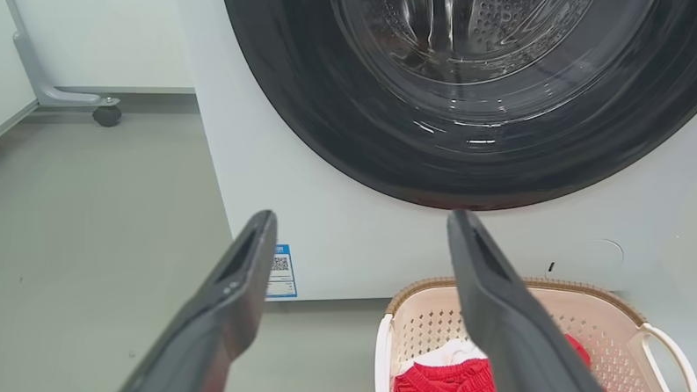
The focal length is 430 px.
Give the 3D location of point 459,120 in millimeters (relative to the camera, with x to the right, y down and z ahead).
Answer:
(119, -80, 460)

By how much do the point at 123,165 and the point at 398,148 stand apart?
2.522ft

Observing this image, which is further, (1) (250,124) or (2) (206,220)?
(2) (206,220)

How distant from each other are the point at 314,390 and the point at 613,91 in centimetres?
49.9

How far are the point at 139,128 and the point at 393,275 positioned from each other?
0.865 m

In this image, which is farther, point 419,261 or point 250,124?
point 419,261

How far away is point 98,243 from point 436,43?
67.0 centimetres

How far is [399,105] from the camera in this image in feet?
1.481

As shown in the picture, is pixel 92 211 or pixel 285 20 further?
pixel 92 211

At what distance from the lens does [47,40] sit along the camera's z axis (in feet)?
3.487

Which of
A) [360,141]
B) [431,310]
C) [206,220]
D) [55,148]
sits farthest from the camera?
[55,148]

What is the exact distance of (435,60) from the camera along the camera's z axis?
0.463 metres

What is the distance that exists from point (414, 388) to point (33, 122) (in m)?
1.200

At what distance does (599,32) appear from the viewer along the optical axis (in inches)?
17.14

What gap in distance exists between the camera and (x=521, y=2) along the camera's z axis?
1.433ft

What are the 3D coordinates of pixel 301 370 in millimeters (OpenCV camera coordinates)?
(-64, 238, 578)

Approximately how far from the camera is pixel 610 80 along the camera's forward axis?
1.432 ft

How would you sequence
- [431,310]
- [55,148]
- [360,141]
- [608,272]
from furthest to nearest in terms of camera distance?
[55,148] → [608,272] → [431,310] → [360,141]

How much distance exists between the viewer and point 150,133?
3.672 ft

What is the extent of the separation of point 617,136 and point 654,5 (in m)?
0.128

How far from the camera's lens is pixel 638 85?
0.427 m

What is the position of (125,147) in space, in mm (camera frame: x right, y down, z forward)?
(-540, -117, 1052)

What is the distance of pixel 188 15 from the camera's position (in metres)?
0.408
